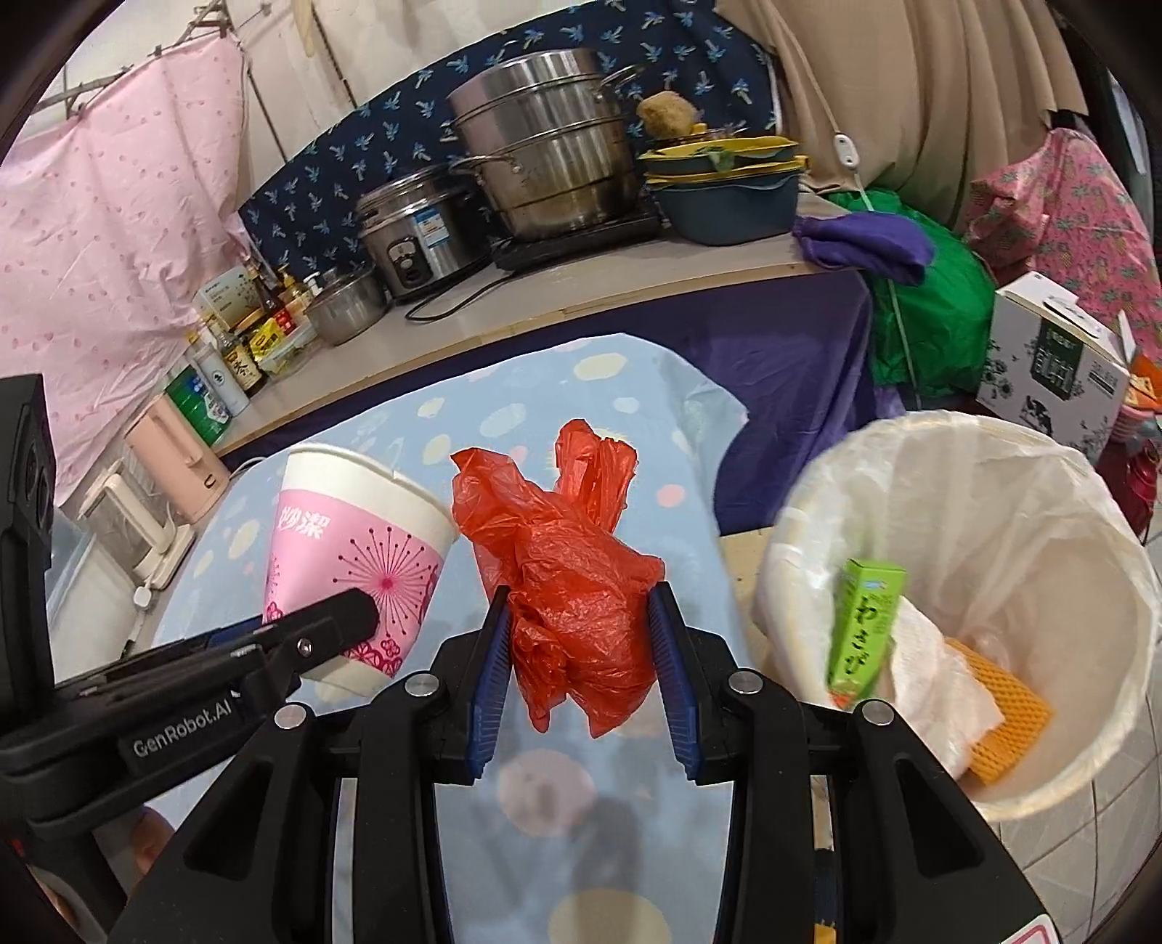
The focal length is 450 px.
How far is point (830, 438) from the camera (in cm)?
68.5
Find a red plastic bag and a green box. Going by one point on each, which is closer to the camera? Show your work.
Red plastic bag: pixel (579, 630), depth ≈ 10.3 cm
Green box: pixel (869, 591), depth ≈ 26.2 cm
Depths: 10.3 < 26.2
Closer to the camera: red plastic bag
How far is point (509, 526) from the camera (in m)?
0.112
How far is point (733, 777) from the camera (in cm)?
6.4
